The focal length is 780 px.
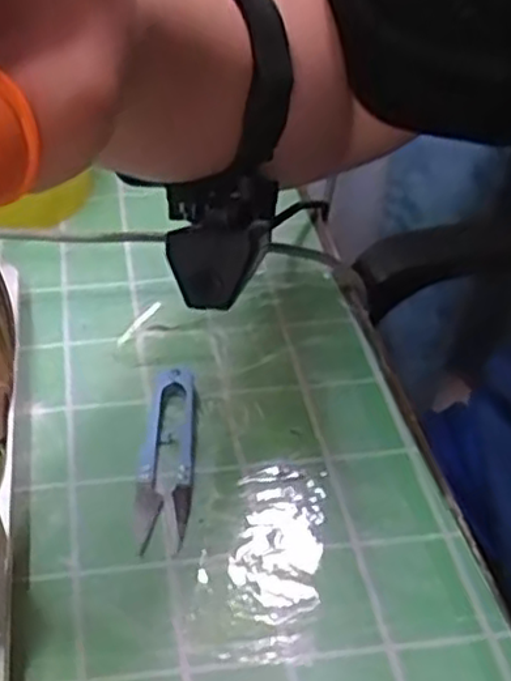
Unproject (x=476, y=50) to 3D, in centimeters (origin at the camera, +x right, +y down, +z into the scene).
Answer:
(8.2, -10.7, 33.0)

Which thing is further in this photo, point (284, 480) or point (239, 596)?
point (284, 480)

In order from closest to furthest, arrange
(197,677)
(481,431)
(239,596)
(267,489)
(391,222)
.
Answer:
(197,677), (239,596), (267,489), (481,431), (391,222)

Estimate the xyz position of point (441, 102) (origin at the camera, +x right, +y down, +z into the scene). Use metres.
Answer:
(0.075, -0.096, 0.355)

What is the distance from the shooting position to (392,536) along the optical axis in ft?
1.067

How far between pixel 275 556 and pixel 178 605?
0.150ft

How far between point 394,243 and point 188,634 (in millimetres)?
347

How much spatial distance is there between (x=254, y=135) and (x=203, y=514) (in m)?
0.151

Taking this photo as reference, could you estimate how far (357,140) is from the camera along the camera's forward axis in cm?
38.9

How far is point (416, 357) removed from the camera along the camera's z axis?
2.548ft

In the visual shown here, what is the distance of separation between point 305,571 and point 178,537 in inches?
2.13

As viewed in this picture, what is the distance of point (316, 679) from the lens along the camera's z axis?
0.890 feet

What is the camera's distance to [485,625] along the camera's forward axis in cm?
29.4

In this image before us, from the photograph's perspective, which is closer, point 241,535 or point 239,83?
point 239,83

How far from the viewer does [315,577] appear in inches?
11.99

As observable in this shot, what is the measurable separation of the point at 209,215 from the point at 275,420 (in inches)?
4.27

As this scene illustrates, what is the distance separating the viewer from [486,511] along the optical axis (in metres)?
0.414

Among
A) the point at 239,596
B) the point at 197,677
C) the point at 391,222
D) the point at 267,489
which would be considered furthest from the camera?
the point at 391,222

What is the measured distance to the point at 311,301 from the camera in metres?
0.448

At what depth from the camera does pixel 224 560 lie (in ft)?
1.011

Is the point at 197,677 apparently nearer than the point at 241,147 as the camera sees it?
Yes

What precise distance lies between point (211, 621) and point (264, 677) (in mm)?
30

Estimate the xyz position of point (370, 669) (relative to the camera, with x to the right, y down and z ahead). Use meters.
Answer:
(0.043, 0.121, 0.276)
